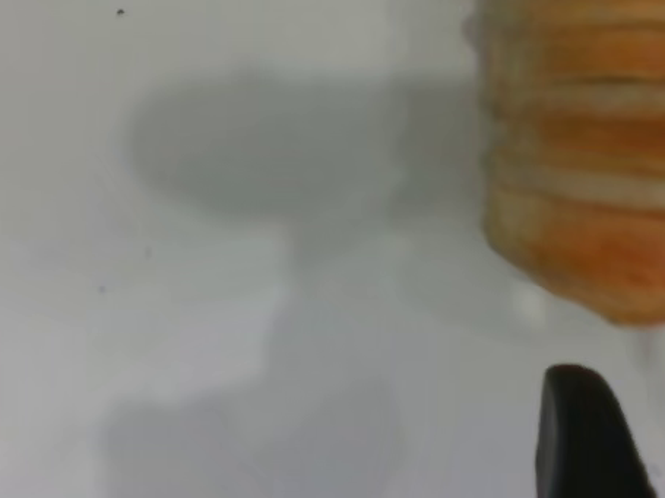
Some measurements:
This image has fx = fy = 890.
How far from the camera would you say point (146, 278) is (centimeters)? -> 20.1cm
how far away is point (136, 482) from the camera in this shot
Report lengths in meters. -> 0.204m
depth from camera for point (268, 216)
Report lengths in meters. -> 0.200m
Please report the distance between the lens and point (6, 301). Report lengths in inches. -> 7.9in
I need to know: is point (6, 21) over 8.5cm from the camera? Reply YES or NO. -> YES
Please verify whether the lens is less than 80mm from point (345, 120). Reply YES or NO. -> NO
